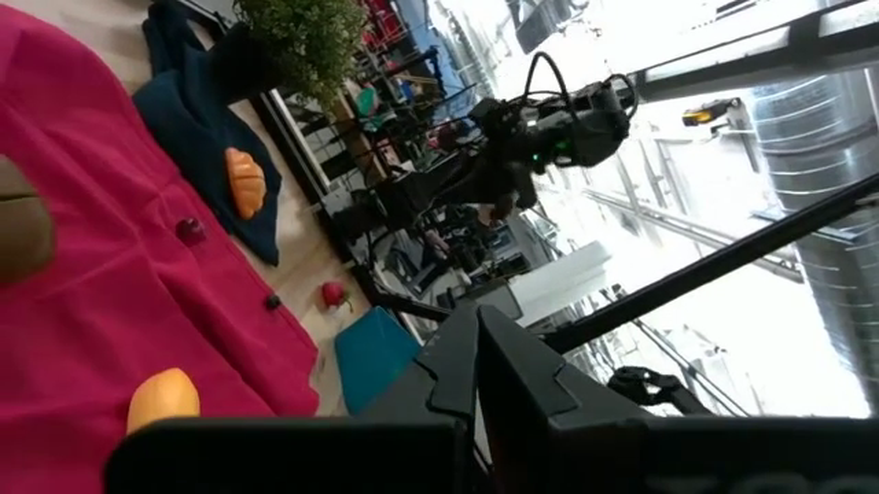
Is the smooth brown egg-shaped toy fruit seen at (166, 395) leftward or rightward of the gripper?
Should be left.
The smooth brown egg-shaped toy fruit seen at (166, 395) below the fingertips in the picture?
Yes.
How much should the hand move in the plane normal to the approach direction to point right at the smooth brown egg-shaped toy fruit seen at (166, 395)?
Move the gripper 162 millimetres left and 103 millimetres down.
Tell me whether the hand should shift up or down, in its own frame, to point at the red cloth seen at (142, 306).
In the end effector's frame, pointing straight at the red cloth seen at (142, 306) requires the gripper to move down.
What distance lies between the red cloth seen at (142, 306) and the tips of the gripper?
My estimate: 265 millimetres.
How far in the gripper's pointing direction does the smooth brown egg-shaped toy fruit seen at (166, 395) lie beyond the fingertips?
Still 104 millimetres.
